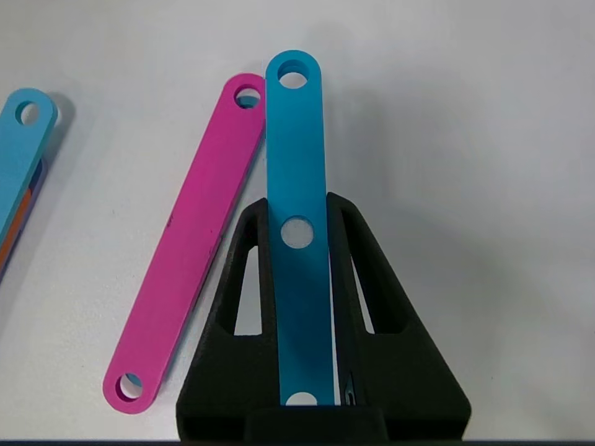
how far away is the darker blue strip located at (297, 186) from the camera in this shot
=> 125 millimetres or so.
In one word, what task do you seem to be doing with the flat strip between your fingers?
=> Grasping
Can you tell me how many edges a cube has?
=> A cube has twelve edges.
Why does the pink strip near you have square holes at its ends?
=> The holes at the ends of the pink strip are actually round, not square.
How far into the scene is the spot at (33, 310), counting from the camera?
=> Approximately 148 millimetres.
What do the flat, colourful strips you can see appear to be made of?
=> They appear to be made of plastic.
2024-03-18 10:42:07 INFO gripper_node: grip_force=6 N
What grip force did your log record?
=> 6 N
